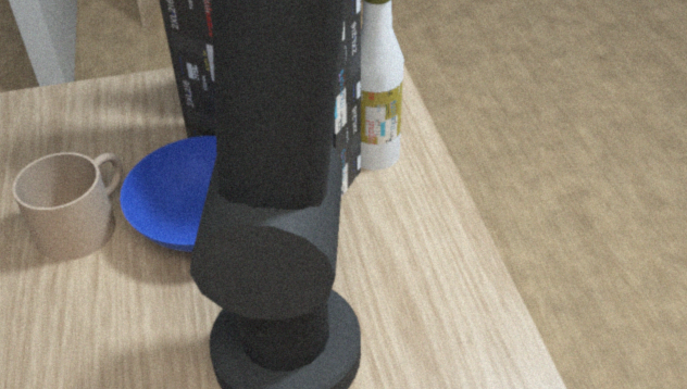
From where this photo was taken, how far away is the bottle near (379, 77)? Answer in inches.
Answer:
About 33.0 inches
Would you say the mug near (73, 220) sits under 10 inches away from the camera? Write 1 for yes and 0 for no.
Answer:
0
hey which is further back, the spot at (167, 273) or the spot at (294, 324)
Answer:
The spot at (167, 273)
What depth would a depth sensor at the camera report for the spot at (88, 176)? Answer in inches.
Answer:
About 33.9 inches
